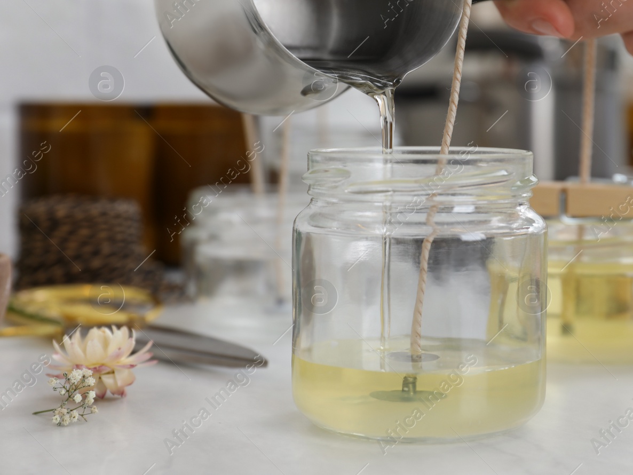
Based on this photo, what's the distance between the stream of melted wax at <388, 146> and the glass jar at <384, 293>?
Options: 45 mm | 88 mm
45 mm
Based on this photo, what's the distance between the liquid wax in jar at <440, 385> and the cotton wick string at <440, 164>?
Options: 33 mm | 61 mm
61 mm
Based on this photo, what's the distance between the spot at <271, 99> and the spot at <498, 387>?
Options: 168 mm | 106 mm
106 mm
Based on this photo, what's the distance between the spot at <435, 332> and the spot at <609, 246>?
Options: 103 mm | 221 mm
103 mm
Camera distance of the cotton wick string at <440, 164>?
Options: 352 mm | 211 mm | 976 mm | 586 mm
352 mm
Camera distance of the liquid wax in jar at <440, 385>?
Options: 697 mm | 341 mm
341 mm
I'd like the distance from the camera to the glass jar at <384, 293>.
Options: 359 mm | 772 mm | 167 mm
359 mm
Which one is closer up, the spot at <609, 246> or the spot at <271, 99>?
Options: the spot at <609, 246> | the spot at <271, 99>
the spot at <271, 99>
